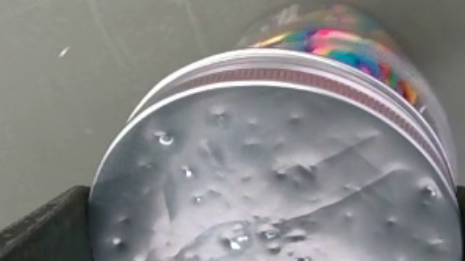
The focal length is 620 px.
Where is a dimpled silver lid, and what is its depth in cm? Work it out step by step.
Position in the image: (276, 230)
Edges: (91, 219), (459, 260)
Size in the image = √((459 - 91)² + (260 - 219)²) = 370 px
Actual size ≈ 7.9 cm
Depth = focal length × actual size / size in the image = 620 × 7.9 / 370 = 13.2 cm
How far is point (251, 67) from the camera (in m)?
0.12
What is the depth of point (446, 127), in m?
0.27
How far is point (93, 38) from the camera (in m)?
0.27
